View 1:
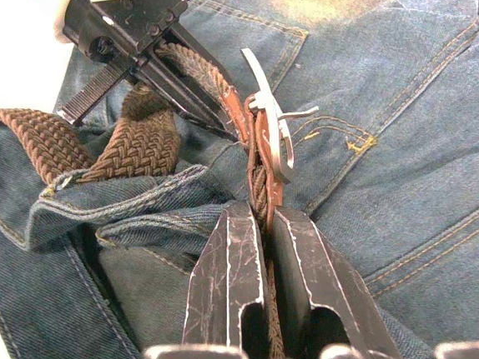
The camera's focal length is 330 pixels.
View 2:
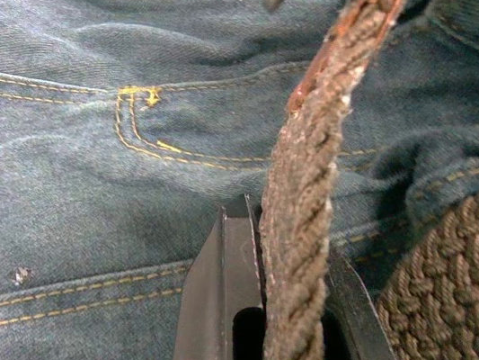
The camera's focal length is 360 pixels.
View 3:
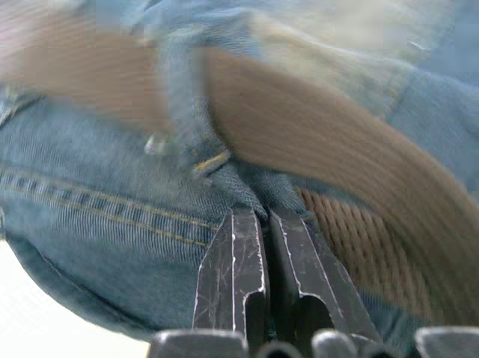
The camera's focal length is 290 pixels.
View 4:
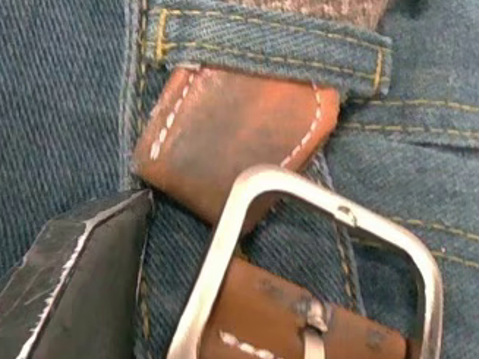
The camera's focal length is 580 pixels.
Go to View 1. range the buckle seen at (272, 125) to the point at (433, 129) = 140 mm
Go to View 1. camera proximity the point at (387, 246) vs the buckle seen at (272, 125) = the buckle seen at (272, 125)
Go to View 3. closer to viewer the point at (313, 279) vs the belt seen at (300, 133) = the point at (313, 279)
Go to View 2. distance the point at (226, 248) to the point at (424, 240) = 43 mm
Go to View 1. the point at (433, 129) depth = 189 mm
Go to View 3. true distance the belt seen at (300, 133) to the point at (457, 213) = 57 mm
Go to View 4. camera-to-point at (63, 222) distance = 83 mm
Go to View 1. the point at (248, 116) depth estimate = 102 mm
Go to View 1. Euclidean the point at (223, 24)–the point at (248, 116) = 183 mm
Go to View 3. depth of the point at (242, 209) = 91 mm
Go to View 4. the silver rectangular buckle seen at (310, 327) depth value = 93 mm
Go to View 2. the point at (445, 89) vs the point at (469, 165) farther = the point at (445, 89)
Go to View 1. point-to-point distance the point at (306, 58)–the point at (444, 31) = 94 mm
